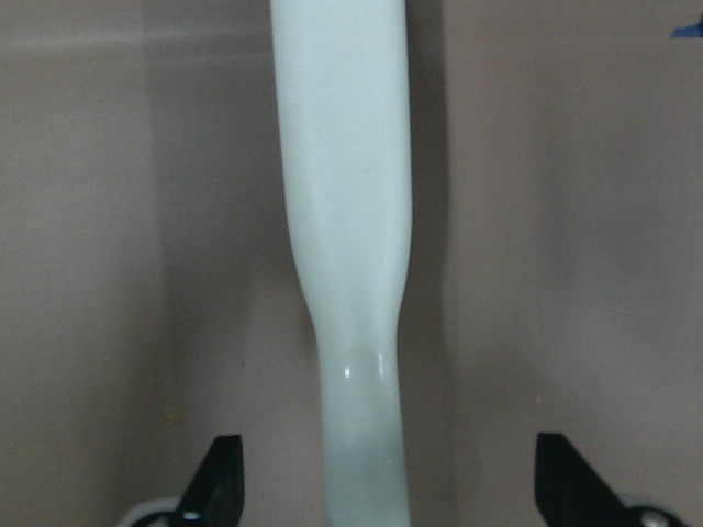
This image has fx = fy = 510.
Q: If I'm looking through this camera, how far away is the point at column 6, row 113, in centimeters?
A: 20.4
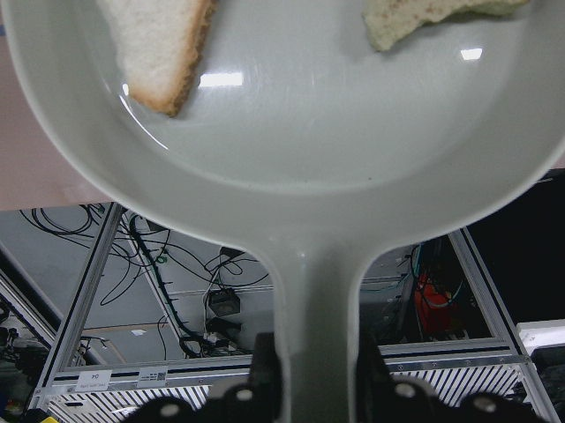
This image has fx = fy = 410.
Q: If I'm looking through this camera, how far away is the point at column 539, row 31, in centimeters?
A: 17.1
